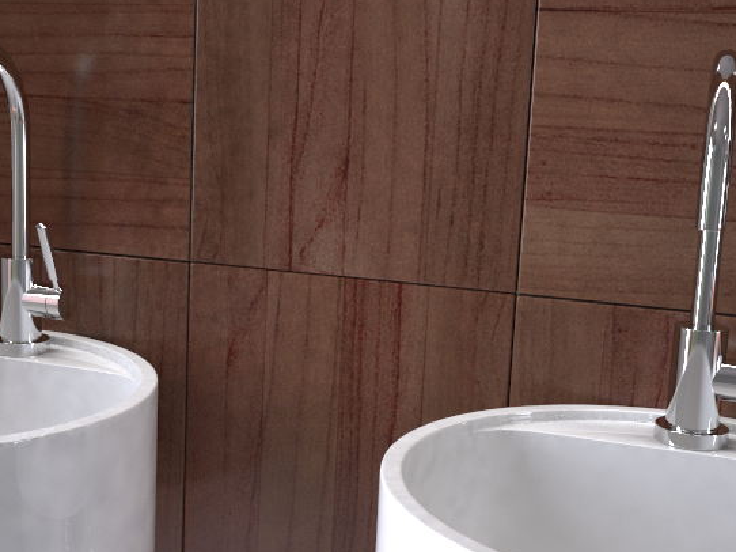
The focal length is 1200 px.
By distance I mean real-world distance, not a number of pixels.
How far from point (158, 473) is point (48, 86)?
0.40m

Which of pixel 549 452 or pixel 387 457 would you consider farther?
pixel 549 452

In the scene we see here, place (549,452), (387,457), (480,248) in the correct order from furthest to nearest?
1. (480,248)
2. (549,452)
3. (387,457)

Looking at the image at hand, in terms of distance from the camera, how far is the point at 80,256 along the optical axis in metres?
1.19

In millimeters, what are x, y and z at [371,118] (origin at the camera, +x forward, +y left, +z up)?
(1091, -2, 141)

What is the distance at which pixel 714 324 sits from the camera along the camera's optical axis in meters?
1.00

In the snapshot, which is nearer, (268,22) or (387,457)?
(387,457)

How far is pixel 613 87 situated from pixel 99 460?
1.71 ft

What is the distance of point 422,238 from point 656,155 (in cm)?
21

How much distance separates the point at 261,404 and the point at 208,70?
0.32 metres

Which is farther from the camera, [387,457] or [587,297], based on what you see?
[587,297]

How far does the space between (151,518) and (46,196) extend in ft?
1.17

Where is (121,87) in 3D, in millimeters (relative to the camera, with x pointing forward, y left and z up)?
(1154, 239, 183)

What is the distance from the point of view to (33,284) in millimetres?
1152

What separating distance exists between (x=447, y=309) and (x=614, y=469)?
0.21 meters

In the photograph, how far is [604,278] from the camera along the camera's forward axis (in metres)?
1.05

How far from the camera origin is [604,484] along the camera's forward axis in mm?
999

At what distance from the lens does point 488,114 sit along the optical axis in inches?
41.8

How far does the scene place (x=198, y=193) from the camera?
1.15 m

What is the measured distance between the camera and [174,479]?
3.95 feet

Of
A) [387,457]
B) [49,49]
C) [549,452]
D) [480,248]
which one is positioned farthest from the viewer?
[49,49]

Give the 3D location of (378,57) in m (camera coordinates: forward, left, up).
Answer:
(1.08, -0.01, 0.19)

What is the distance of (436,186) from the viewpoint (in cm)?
108
